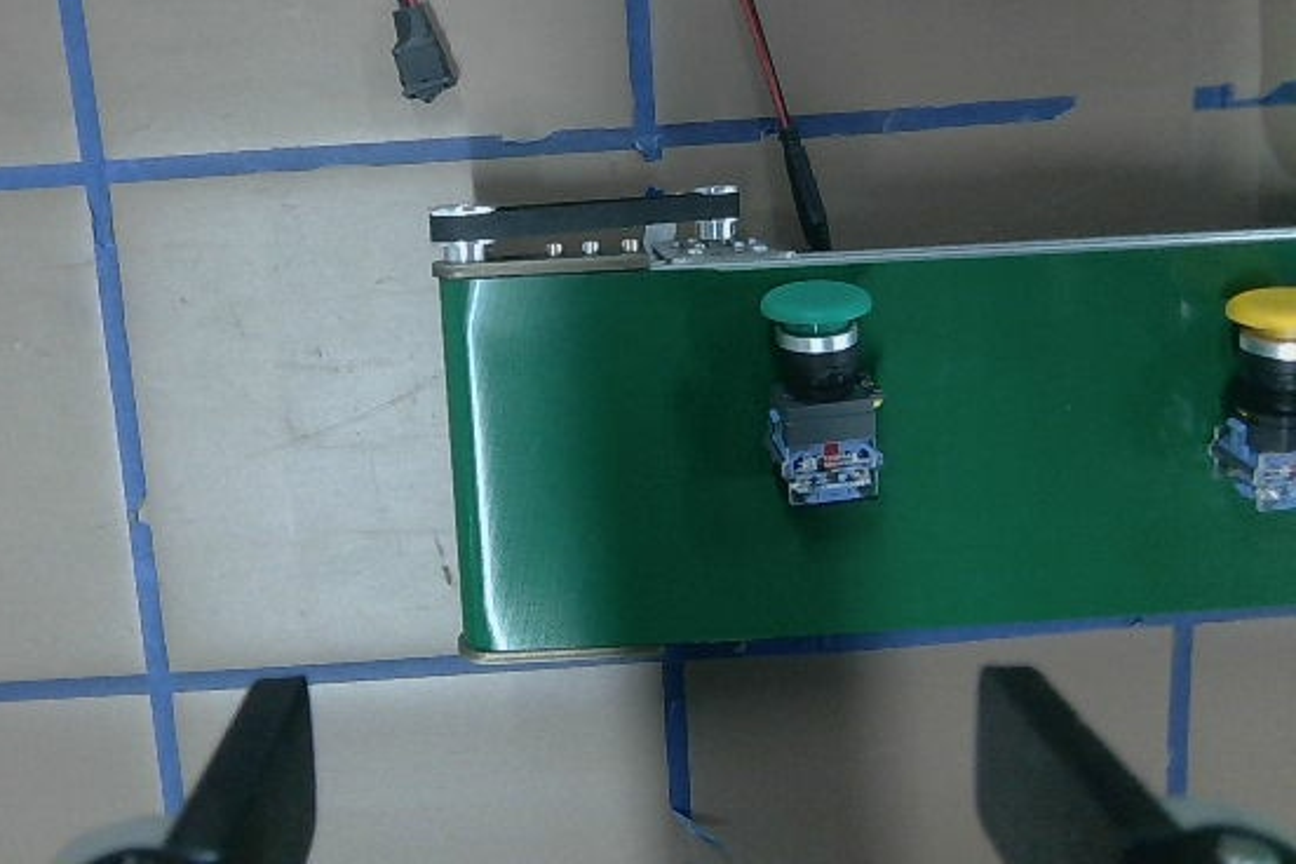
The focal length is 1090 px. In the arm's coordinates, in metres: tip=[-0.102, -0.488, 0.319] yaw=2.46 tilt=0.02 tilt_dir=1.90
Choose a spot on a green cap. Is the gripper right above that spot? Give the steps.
Green cap: at (808, 306)
Where the gripper would land: (578, 373)
Error right in the image ≈ 0.083 m
Error up in the image ≈ 0.026 m
Image right, in the arm's axes = (cos(yaw), sin(yaw)) = (cos(2.46), sin(2.46)) = (-0.777, 0.630)
Image up, in the arm's axes = (-sin(yaw), cos(yaw)) = (-0.630, -0.777)
Move = error right × image right + error up × image up = 0.083 × (-0.777, 0.630) + 0.026 × (-0.630, -0.777) = (-0.081, 0.032) m
Target = tip + move = (-0.102, -0.488) + (-0.081, 0.032) = (-0.183, -0.456) m
Length of the move = √((-0.081)² + 0.032²) = 0.087 m
Lined up (within 0.02 m)? 0.087 ≥ 0.02, so no
